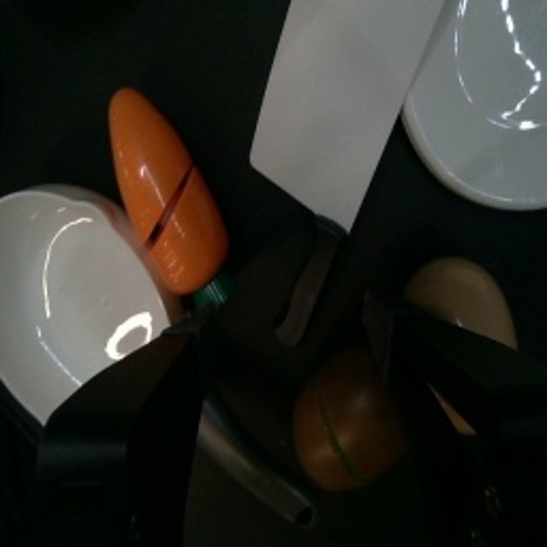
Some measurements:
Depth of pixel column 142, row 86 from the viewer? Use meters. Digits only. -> 0.148
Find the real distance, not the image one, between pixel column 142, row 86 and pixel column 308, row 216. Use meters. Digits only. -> 0.086
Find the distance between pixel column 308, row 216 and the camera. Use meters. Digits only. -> 0.146
